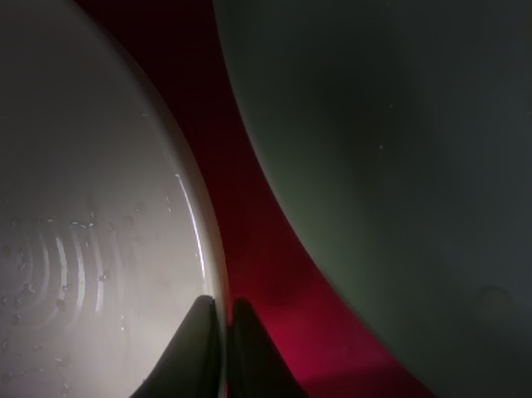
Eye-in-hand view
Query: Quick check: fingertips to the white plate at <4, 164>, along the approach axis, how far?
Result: That'd be 0.050 metres.
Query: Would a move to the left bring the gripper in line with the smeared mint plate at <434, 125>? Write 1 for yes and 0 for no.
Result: 0
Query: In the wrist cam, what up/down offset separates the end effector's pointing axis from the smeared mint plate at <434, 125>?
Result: Jog 0.045 metres up.
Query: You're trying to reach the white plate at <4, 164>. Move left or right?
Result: Hmm, left.
